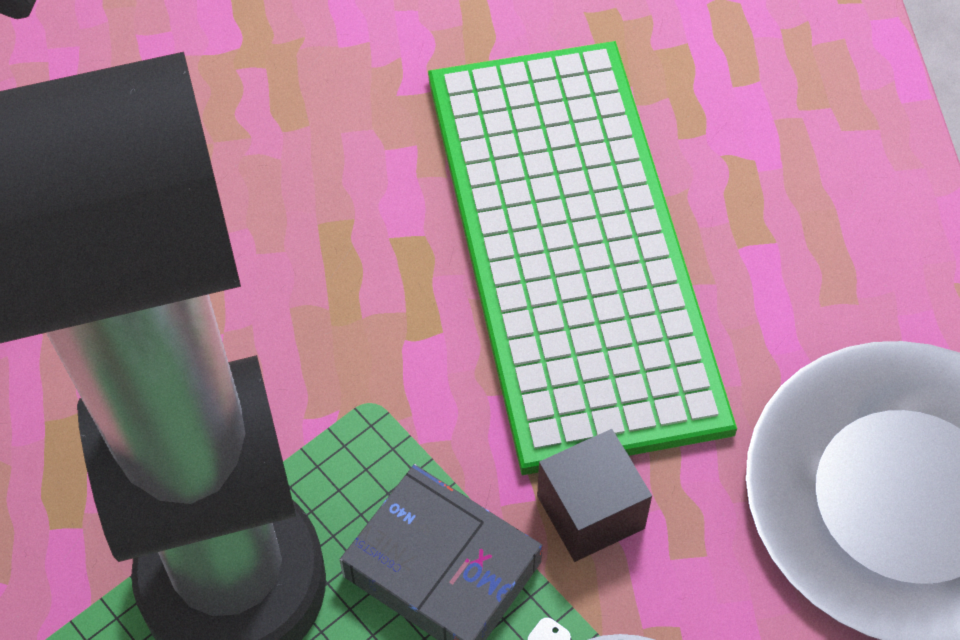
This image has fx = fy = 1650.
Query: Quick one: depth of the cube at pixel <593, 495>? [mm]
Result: Approximately 911 mm.
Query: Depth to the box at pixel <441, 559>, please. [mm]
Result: 912 mm from the camera.
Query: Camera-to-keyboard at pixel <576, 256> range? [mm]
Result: 1026 mm, roughly.
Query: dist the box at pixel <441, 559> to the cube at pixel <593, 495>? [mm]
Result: 91 mm or so.
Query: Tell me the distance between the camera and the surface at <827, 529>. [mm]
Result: Estimated at 946 mm.
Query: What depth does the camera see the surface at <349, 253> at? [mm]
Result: Estimated at 1048 mm.
